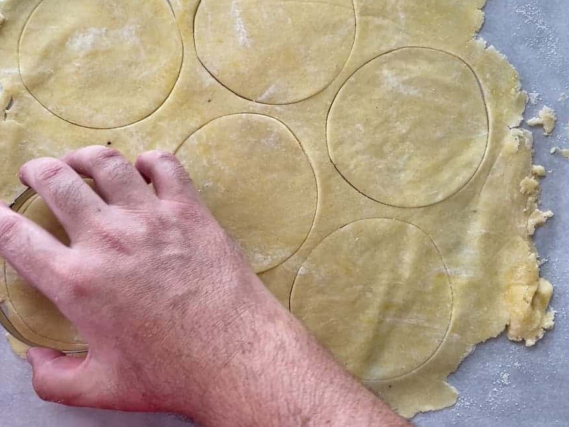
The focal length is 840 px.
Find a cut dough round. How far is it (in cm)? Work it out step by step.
Position in the image: (376, 297)
Opposite edges: (329, 235), (423, 362)
Apparent size = sqrt((423 - 329)^2 + (362 - 235)^2) = 158 px
True size: about 9.4 cm
Depth = focal length * true size / apparent size = 840 * 9.4 / 158 = 50.0 cm
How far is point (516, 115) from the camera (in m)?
0.516
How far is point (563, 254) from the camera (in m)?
0.514
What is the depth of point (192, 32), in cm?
50.6
